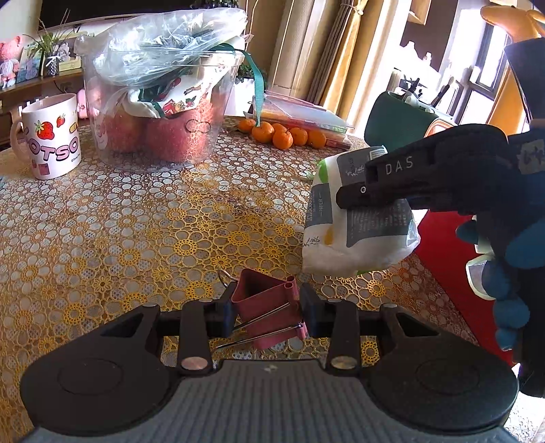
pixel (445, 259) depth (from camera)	9 in
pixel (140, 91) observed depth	9 in
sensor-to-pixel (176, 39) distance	9 in
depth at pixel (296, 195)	12 in
